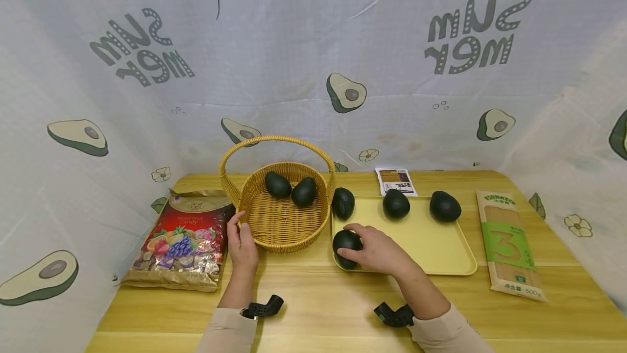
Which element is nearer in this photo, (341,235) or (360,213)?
(341,235)

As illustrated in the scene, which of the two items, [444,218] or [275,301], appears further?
[444,218]

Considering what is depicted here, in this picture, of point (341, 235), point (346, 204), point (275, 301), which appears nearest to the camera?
point (275, 301)

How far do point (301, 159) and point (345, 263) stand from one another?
0.327 metres

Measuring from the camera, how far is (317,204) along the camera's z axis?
0.624 metres

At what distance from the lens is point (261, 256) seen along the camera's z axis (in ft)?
1.760

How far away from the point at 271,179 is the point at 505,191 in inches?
24.25

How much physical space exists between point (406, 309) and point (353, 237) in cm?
16.7

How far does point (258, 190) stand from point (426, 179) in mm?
486

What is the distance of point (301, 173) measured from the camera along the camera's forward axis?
2.141 ft

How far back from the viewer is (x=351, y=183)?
0.664 m

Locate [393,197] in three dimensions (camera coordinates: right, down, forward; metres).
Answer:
(0.221, 0.058, 0.560)

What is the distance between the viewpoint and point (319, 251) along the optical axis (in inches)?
21.18

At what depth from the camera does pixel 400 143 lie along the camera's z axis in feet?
2.018

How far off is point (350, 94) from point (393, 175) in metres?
0.301

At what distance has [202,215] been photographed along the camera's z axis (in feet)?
1.875

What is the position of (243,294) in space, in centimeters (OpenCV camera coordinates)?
(-11.7, 25.2, 43.9)

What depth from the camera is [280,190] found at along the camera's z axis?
24.11 inches

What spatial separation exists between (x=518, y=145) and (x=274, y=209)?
66.5 centimetres

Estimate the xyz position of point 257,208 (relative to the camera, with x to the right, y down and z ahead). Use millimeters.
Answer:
(-128, 98, 623)

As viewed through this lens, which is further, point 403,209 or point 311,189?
point 311,189

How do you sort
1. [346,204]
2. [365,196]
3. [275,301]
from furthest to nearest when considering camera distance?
[365,196], [346,204], [275,301]

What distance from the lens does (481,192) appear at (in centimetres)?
60.9
